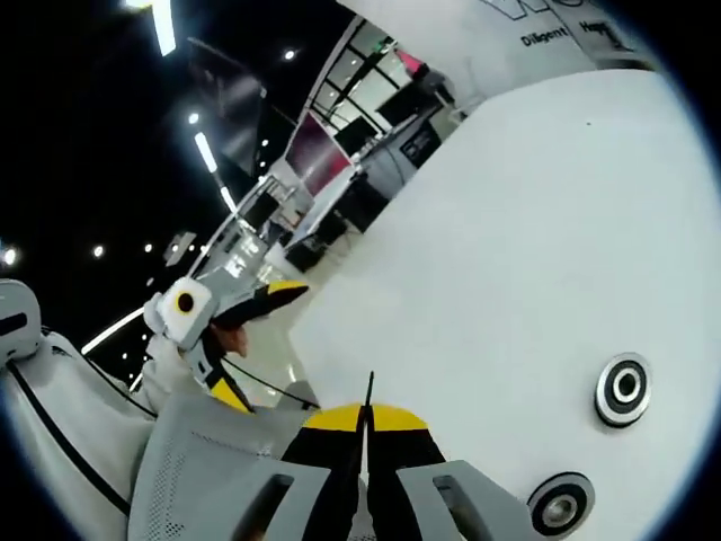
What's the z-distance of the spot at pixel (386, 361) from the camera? approximately 246 mm
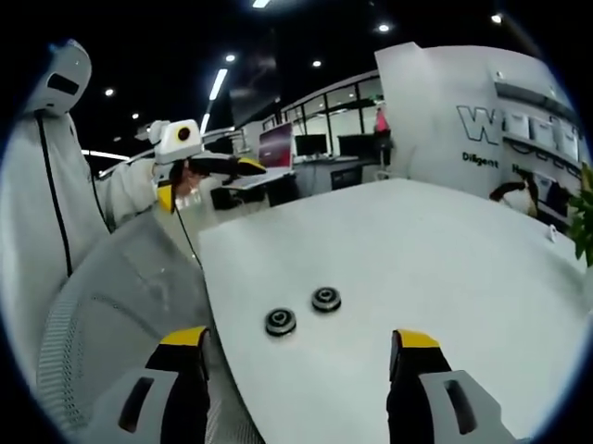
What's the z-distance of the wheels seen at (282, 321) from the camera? approximately 236 mm
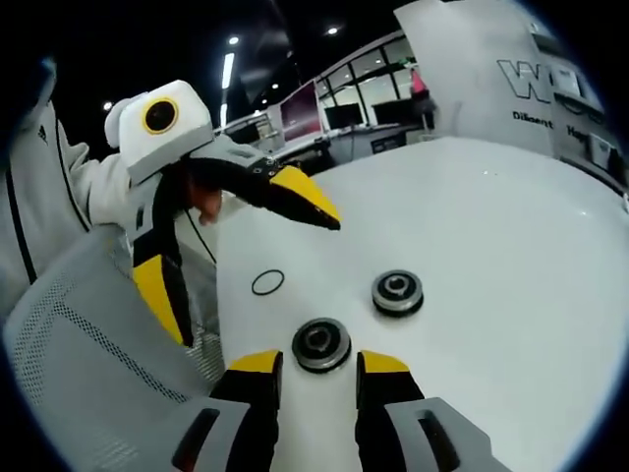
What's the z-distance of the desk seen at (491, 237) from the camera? approximately 181 mm
